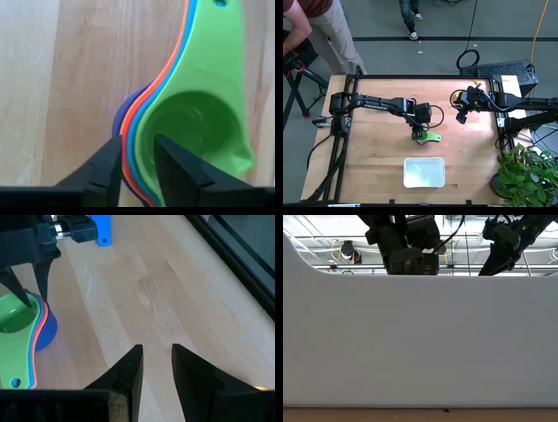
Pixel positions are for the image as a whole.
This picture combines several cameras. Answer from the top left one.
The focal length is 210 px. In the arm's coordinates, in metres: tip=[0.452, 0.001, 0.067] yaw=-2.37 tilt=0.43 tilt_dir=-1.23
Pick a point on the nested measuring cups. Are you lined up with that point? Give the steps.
Nested measuring cups: pixel (189, 122)
Spot straight below the gripper: (138, 147)
Error right in the image: about 0.041 m
Error up in the image: about 0.012 m
Image right, in the arm's axes = (cos(yaw), sin(yaw)) = (cos(-2.37), sin(-2.37)) = (-0.717, -0.697)
Image up, in the arm's axes = (-sin(yaw), cos(yaw)) = (0.697, -0.717)
Move = error right * image right + error up * image up = 0.041 * (-0.717, -0.697) + 0.012 * (0.697, -0.717) = (-0.021, -0.037) m
New position = tip + move = (0.452, 0.001) + (-0.021, -0.037) = (0.431, -0.036) m
Length of the move = sqrt((-0.021)^2 + (-0.037)^2) = 0.043 m
Lined up (within 0.02 m)? 0.043 >= 0.02, so no
